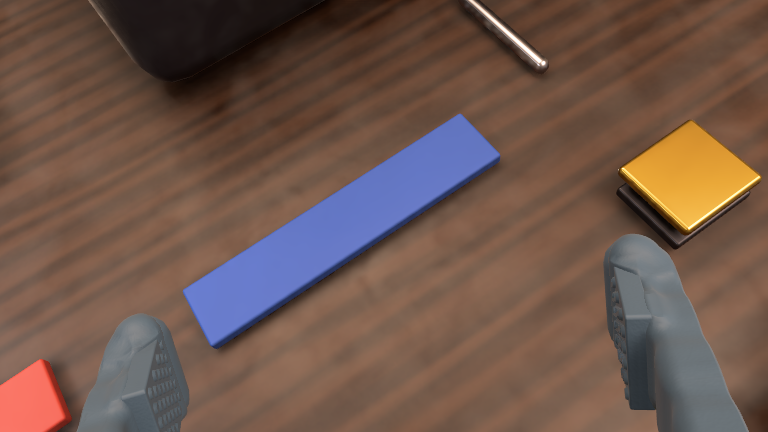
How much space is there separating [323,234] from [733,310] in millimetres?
244

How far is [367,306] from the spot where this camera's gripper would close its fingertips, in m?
0.188

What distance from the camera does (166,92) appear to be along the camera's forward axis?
463mm

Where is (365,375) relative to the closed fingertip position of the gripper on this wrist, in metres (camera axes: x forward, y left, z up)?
(0.167, 0.012, -0.061)

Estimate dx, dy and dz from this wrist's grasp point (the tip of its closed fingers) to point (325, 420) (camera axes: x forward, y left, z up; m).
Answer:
(0.159, 0.034, -0.084)

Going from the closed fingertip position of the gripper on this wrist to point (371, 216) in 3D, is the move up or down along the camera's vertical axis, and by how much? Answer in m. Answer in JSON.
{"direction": "up", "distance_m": 0.031}

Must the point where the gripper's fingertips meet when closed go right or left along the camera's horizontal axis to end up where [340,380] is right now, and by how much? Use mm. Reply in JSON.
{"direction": "left", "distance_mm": 27}

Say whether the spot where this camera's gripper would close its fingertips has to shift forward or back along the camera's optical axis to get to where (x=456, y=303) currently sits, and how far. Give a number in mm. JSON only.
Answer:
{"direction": "forward", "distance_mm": 180}

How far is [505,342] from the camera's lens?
34.0cm

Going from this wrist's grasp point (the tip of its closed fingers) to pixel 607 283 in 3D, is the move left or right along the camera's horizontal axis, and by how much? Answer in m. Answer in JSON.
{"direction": "right", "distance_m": 0.060}

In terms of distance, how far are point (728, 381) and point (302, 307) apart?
243mm

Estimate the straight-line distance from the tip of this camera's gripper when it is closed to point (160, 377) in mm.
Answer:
64

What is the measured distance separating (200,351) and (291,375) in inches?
2.39

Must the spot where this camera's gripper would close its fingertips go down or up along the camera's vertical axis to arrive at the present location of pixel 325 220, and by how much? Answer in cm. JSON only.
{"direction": "up", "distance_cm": 2.8}

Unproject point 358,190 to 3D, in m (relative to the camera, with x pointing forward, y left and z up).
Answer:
(0.389, 0.017, 0.017)

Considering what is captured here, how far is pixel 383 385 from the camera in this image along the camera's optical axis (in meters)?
0.338

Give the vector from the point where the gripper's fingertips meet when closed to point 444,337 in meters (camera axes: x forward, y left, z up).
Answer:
(0.172, -0.034, -0.040)

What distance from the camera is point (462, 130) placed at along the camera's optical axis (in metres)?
0.400

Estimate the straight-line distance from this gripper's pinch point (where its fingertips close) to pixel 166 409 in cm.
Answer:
6.4

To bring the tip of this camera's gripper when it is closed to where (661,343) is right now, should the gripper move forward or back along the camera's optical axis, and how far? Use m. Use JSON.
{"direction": "back", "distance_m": 0.051}
